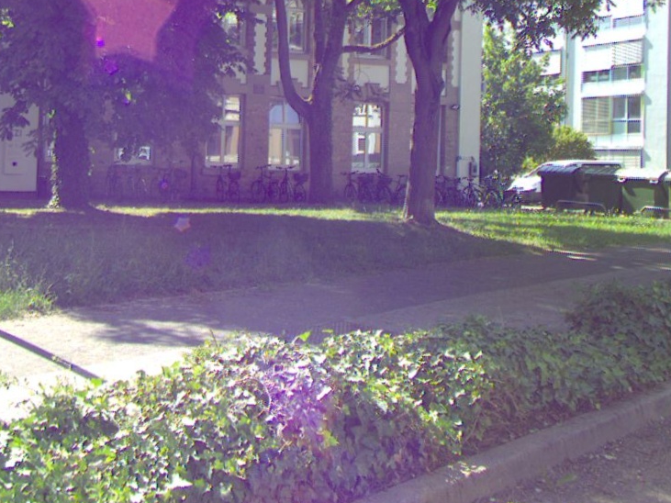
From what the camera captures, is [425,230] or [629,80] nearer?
[425,230]

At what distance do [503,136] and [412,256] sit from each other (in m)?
36.8

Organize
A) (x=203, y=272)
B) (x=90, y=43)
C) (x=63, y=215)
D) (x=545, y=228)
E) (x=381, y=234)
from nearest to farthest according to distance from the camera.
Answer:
(x=203, y=272) → (x=90, y=43) → (x=381, y=234) → (x=63, y=215) → (x=545, y=228)

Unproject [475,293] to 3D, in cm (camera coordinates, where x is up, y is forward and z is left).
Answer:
(-37, 952, -130)

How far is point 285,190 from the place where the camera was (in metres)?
28.4

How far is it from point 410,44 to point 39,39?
19.2 ft

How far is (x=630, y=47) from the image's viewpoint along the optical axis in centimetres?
5747

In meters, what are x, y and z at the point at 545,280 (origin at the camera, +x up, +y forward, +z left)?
(-0.26, 10.79, -2.21)

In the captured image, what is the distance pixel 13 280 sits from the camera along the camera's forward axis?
827 cm

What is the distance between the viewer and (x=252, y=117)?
28.3 meters

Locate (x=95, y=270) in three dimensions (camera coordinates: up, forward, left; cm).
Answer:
(-20, 896, 238)

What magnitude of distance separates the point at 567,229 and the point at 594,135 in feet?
141

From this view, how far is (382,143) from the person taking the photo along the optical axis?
3108 cm

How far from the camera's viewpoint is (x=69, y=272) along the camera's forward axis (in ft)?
27.0

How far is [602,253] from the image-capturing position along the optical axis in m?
14.1

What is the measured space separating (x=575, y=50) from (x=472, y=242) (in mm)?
49470

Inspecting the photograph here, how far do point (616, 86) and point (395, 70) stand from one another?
31.3m

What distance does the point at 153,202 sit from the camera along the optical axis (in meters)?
22.1

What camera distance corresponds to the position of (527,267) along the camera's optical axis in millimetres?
11942

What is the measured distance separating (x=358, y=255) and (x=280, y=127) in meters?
18.3

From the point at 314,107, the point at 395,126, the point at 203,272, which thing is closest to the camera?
the point at 203,272

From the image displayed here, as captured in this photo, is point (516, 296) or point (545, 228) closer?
point (516, 296)
